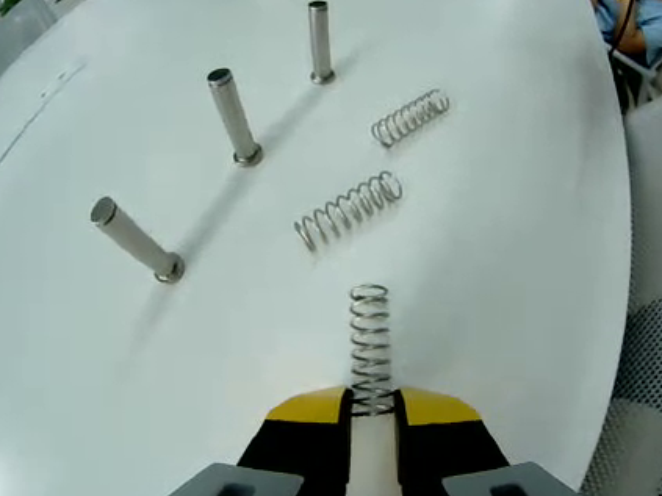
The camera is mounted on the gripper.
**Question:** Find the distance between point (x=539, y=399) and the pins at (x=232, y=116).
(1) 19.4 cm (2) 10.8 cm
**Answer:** (1)

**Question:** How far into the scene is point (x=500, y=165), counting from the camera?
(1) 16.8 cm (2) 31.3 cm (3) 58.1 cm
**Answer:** (1)

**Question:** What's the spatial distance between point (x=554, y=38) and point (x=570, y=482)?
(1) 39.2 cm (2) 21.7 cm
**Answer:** (1)

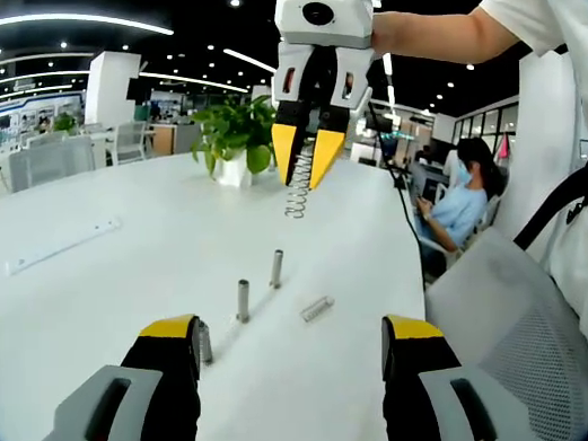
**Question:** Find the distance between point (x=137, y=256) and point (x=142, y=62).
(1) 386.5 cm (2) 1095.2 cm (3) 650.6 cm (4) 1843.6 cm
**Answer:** (3)

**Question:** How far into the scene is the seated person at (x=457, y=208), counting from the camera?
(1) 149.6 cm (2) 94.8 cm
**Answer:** (2)

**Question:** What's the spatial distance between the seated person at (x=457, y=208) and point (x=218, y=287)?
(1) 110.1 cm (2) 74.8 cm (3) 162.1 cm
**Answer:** (1)

